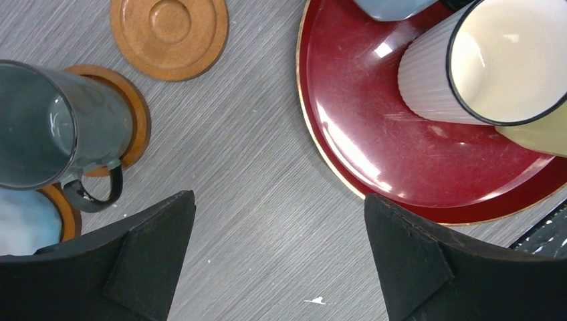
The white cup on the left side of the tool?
no
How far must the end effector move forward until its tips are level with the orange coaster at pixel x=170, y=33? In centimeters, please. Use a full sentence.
The approach-axis offset between the TCP and the orange coaster at pixel x=170, y=33 is 18.6 cm.
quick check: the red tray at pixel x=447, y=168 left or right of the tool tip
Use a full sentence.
For alignment with the red tray, the direction of travel is right.
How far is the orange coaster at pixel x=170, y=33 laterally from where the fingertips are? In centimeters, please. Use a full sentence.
The left-right offset of the orange coaster at pixel x=170, y=33 with respect to the end effector is 10.5 cm left.
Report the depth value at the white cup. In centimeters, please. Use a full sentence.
The range from the camera to the white cup is 26.1 cm.
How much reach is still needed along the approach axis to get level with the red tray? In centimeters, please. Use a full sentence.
In the gripper's forward direction, the gap from the tips to the red tray measures 10.0 cm.
